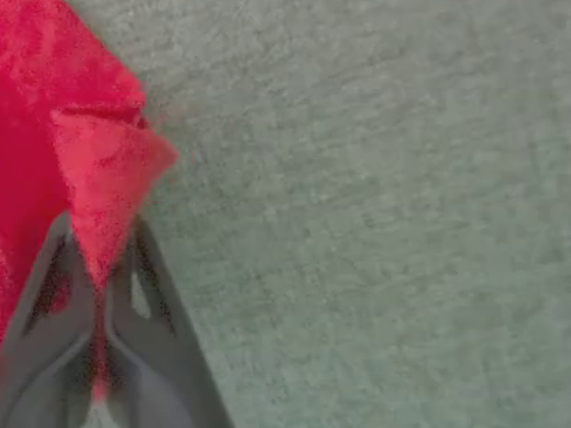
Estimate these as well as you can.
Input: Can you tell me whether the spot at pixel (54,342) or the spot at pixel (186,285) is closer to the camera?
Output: the spot at pixel (54,342)
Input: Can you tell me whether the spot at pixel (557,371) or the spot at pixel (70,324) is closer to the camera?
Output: the spot at pixel (70,324)
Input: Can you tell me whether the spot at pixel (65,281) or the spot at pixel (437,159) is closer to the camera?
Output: the spot at pixel (65,281)
